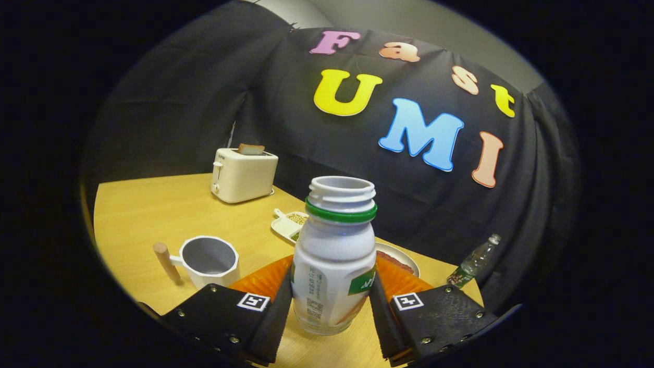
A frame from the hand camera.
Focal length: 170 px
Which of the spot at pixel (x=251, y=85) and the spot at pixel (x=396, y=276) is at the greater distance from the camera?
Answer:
The spot at pixel (x=251, y=85)
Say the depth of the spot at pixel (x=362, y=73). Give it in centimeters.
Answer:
62.3 cm
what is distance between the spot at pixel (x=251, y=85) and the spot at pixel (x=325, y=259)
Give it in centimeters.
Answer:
111.0 cm
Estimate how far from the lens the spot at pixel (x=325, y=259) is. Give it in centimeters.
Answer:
7.9 cm
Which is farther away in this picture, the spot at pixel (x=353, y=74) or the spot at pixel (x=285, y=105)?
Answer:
The spot at pixel (x=285, y=105)
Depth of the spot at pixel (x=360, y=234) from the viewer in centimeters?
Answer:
8.4 cm
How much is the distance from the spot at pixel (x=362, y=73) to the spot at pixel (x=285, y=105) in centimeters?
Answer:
41.4 cm
